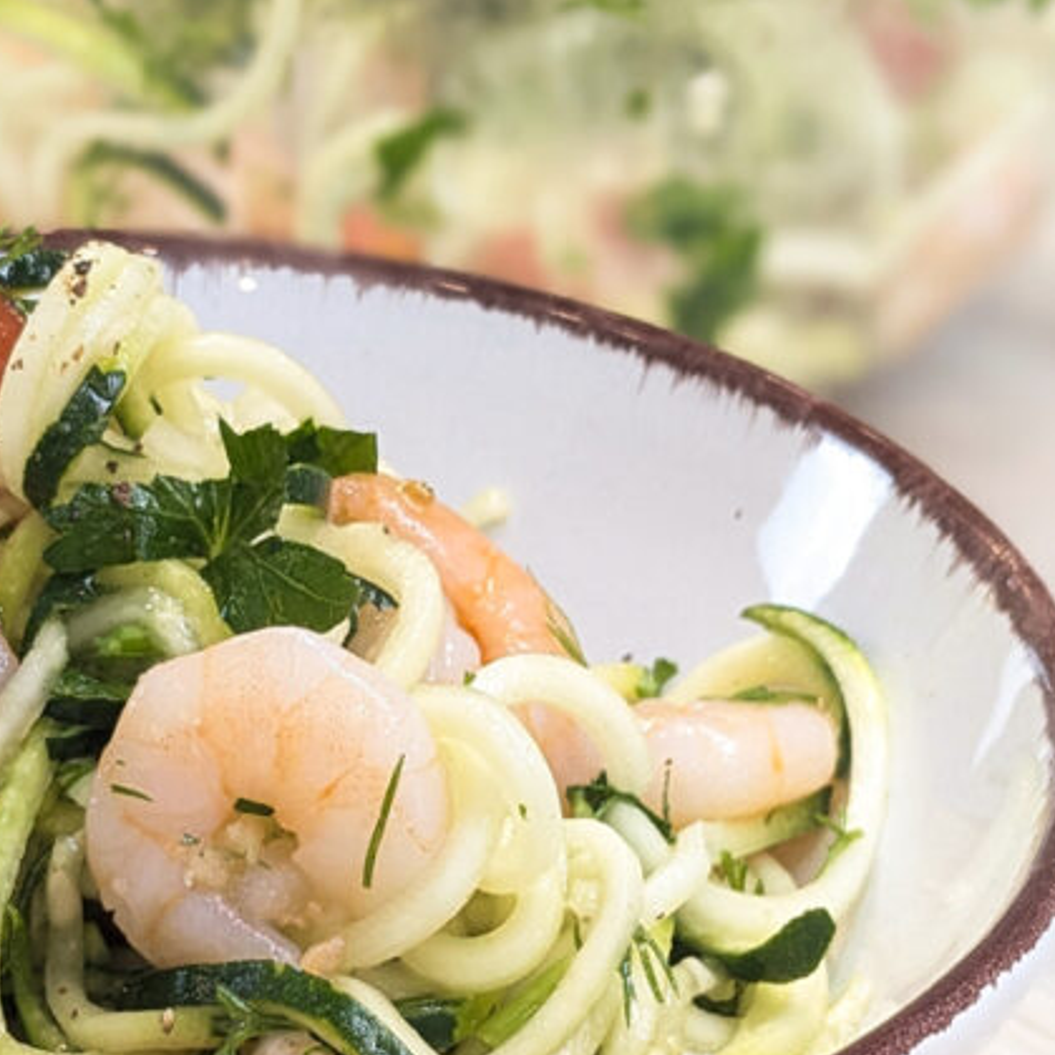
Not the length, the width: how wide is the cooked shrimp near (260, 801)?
~3.4cm

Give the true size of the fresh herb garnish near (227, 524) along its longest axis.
~3.3cm

